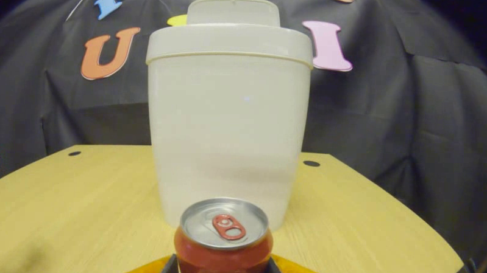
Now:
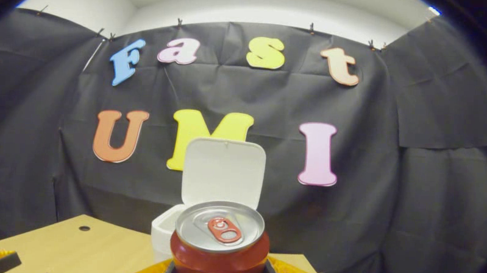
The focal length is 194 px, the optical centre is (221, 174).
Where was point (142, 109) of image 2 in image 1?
[133, 26]
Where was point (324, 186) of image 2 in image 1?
[341, 73]
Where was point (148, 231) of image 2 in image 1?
[147, 140]
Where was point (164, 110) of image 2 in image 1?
[156, 22]
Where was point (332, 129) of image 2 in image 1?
[336, 27]
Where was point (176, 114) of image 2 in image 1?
[170, 20]
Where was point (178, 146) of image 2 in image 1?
hidden
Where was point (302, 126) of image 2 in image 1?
[305, 23]
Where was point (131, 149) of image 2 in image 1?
[123, 60]
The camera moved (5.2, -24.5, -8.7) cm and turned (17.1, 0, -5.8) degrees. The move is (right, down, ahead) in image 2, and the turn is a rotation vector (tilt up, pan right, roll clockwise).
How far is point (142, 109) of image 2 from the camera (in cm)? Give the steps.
Match in image 1: (133, 26)
Lens distortion: too large to triangulate
Estimated depth ≈ 82.9 cm
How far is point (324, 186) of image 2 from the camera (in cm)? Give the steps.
Match in image 1: (341, 73)
Lens distortion: too large to triangulate
Estimated depth ≈ 70.9 cm
